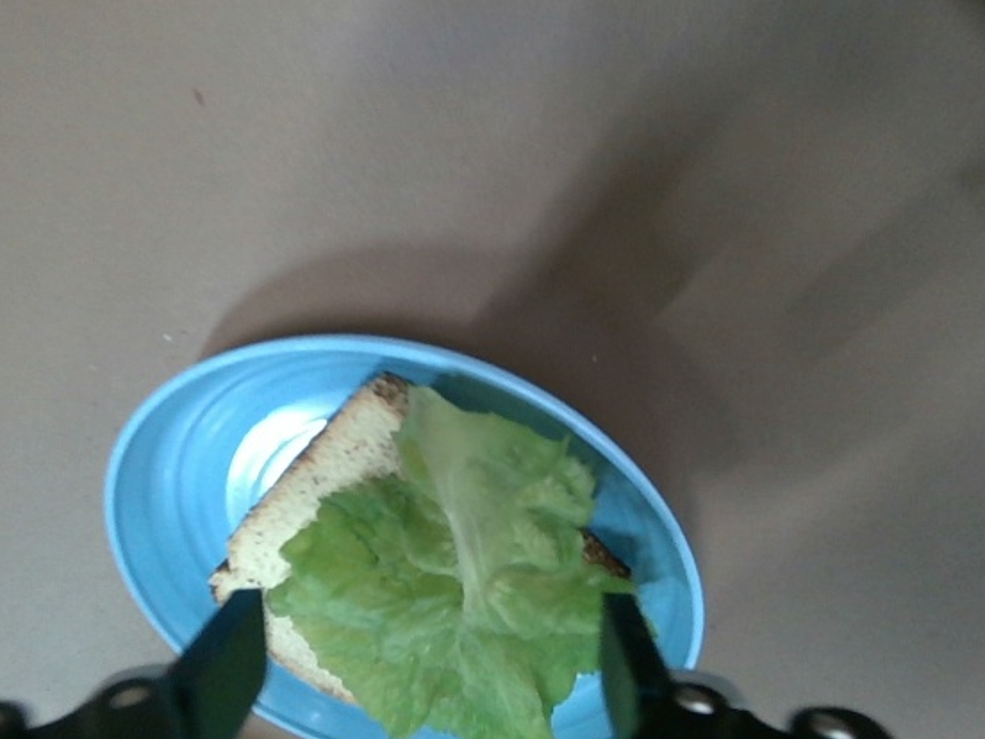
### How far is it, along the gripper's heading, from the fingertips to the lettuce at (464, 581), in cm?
around 3.3 cm

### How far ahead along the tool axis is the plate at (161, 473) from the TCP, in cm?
around 6.9 cm

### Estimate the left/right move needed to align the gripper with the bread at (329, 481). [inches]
1.5 in to the left

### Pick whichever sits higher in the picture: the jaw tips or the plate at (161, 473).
the plate at (161, 473)

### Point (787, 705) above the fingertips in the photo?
no

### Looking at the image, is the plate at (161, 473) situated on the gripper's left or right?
left

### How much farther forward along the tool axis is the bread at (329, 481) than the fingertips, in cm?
around 5.5 cm

